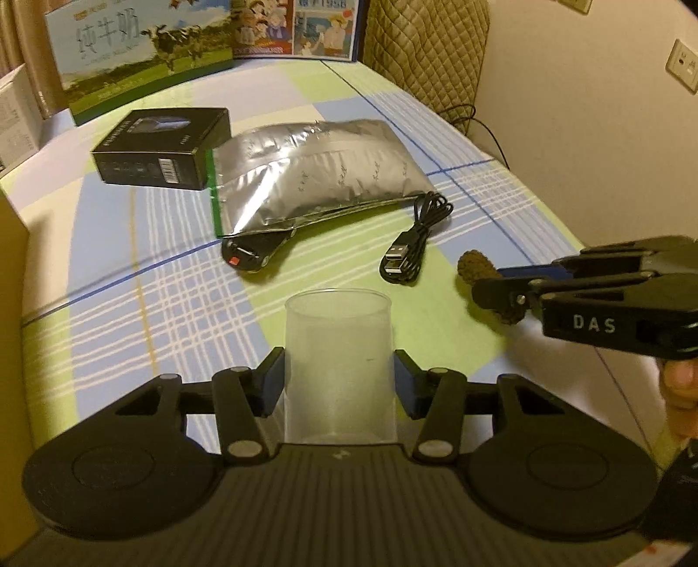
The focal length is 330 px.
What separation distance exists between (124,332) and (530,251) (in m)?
0.34

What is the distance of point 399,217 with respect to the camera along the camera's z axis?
0.27 metres

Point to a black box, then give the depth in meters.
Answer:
[161,148], 0.236 meters

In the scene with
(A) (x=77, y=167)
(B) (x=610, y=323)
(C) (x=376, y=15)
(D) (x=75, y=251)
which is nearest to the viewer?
(B) (x=610, y=323)

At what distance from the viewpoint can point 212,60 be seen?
0.40m

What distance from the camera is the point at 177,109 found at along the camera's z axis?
0.27 meters

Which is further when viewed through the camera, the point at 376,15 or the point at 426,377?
the point at 376,15

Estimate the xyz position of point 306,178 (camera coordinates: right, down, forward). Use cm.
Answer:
(-2.5, -7.0, 22.4)

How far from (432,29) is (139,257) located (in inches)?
29.56

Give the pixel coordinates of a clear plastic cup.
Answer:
(338,362)

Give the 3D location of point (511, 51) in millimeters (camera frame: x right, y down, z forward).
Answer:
(448, -594, 615)

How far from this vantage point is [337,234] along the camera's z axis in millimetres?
253

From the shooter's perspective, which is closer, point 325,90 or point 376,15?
point 325,90

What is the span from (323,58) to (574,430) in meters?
0.59

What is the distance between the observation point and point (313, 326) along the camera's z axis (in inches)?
5.48

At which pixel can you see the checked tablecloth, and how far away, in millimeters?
(131, 305), 201 millimeters

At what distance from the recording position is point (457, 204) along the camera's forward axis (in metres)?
0.29

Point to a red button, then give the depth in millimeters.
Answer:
[233,260], 203 millimeters

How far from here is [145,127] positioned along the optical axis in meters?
0.25

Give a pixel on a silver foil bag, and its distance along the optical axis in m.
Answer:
(315,175), 0.226 m

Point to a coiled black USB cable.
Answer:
[415,244]

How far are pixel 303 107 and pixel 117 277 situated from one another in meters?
0.29

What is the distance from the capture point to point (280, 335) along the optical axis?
0.20 m
